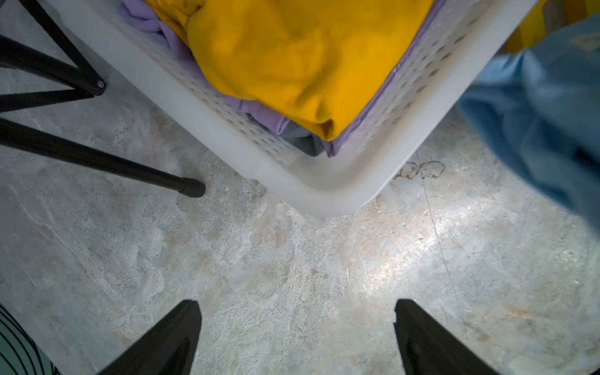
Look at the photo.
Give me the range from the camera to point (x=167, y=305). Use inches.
About 9.8 inches.
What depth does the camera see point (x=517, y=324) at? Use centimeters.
That's 21.5 centimeters.
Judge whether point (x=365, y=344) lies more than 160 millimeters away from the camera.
yes
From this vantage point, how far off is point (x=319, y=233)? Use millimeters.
The camera is 225 millimeters from point (x=319, y=233).
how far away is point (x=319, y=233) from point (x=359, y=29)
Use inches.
About 6.6 inches.
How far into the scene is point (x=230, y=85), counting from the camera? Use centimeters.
12.0 centimeters.
